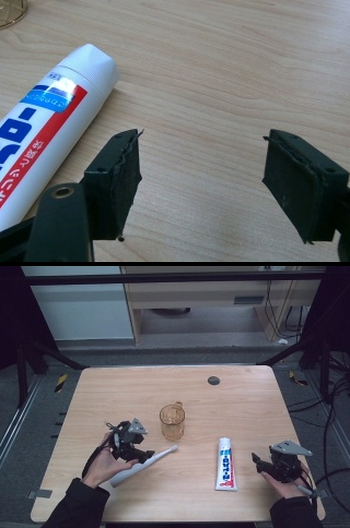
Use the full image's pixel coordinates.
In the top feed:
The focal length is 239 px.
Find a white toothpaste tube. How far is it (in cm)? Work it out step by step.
Location: (33, 142)
Endpoints: (4, 116), (57, 170)
Size in pixels = √((57 - 4)² + (170 - 116)²) = 76 px
Actual size ≈ 4.2 cm
Depth = focal length · actual size / size in pixels = 239 · 4.2 / 76 = 13.2 cm
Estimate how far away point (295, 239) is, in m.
0.132
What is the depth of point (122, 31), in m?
0.236
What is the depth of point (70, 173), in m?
0.151
